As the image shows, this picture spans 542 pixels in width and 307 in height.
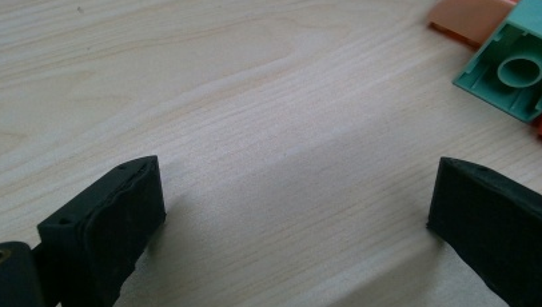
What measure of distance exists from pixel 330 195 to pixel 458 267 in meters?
0.046

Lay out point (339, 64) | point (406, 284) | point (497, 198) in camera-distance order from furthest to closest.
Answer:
point (339, 64)
point (406, 284)
point (497, 198)

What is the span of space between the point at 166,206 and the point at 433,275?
91mm

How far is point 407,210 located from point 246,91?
0.254 ft

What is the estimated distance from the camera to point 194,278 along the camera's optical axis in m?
0.091

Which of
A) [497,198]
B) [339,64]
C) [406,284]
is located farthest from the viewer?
[339,64]

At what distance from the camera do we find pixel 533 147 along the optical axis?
0.110 meters

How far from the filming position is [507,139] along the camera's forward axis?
0.367 feet

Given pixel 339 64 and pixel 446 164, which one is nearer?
pixel 446 164

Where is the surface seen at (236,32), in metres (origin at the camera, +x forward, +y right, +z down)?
(0.138, -0.016, -0.058)

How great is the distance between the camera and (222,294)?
89mm

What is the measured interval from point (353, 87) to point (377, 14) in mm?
49

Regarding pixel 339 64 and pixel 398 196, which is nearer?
pixel 398 196

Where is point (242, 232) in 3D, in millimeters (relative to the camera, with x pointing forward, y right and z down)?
(97, -10, 27)

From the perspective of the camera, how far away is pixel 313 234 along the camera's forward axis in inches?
3.82

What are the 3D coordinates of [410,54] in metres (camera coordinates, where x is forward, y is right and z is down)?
(0.132, 0.064, -0.045)

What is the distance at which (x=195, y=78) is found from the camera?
126 millimetres

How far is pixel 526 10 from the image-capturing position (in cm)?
9.7

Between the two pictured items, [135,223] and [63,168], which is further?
[63,168]

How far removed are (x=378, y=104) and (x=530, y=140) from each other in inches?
2.32

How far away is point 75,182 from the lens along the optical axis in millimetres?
105

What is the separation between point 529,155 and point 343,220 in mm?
77

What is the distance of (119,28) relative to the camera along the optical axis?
0.140m
